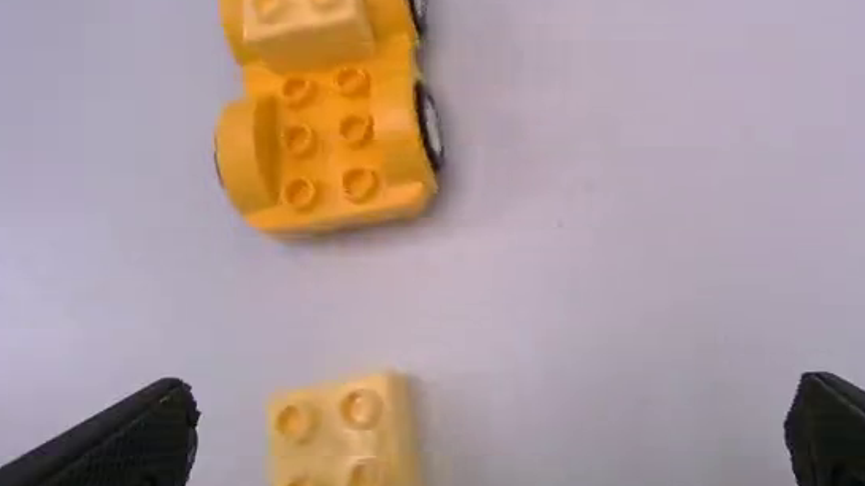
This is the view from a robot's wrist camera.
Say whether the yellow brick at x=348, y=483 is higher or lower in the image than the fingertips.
lower

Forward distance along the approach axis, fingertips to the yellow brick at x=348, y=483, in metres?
0.031 m

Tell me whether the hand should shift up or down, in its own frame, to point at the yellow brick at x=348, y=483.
down

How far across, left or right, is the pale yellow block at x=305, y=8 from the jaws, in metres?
left: 0.053 m

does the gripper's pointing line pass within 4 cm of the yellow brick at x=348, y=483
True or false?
false

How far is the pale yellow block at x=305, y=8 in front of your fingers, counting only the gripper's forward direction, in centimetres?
10.6 cm

